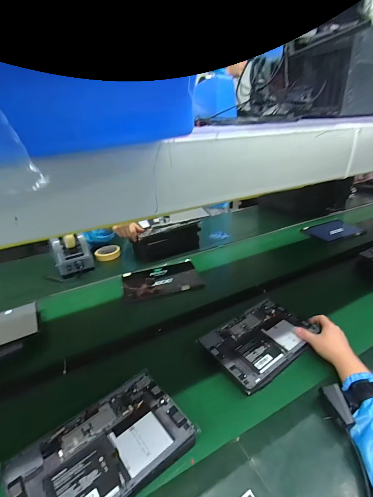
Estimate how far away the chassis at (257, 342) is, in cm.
62.0
